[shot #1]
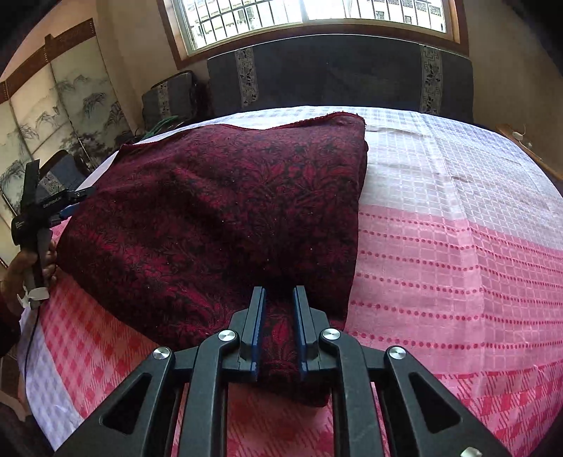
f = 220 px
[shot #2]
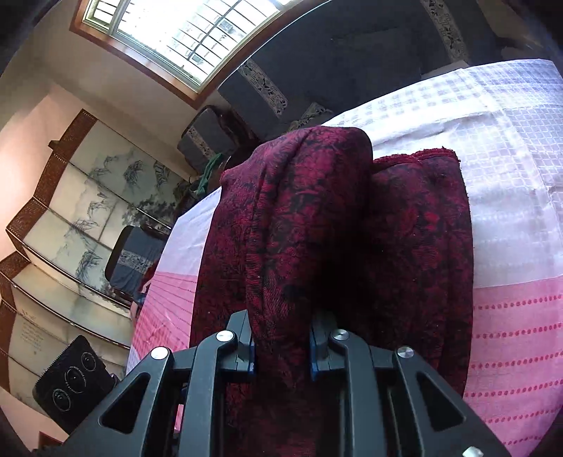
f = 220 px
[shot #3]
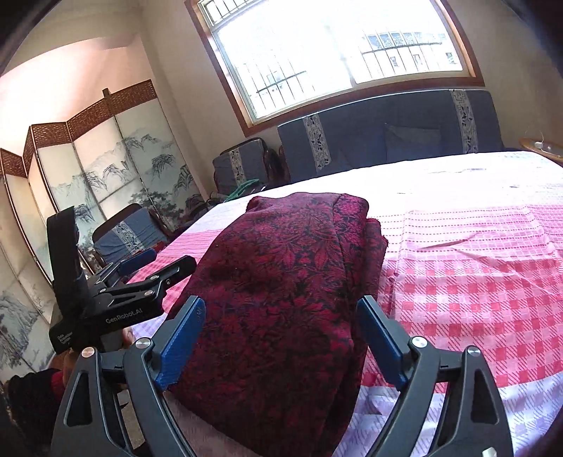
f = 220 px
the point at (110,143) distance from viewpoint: 53.5 inches
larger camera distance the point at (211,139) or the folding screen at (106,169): the point at (211,139)
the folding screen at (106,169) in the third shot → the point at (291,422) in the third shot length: 85.0 inches
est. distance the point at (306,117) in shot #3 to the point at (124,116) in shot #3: 65.7 inches
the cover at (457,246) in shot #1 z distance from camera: 5.1 inches
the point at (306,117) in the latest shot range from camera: 51.9 inches
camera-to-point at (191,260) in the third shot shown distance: 7.5 inches
